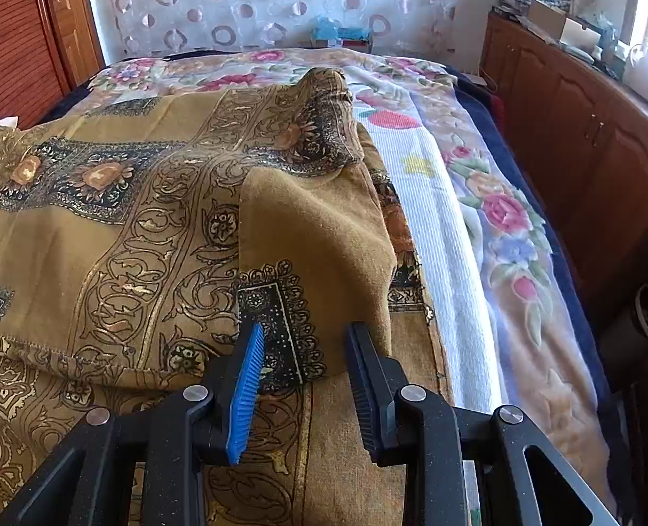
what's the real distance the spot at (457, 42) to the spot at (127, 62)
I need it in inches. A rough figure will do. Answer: 70 in
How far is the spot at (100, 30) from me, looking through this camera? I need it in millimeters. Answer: 1414 mm
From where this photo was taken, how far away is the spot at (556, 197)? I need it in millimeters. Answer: 1103 mm
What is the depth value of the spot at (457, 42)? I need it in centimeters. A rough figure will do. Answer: 154 cm
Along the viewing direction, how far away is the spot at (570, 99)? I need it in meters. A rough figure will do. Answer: 0.92 m
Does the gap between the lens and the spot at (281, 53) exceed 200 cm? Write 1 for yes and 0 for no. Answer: 0
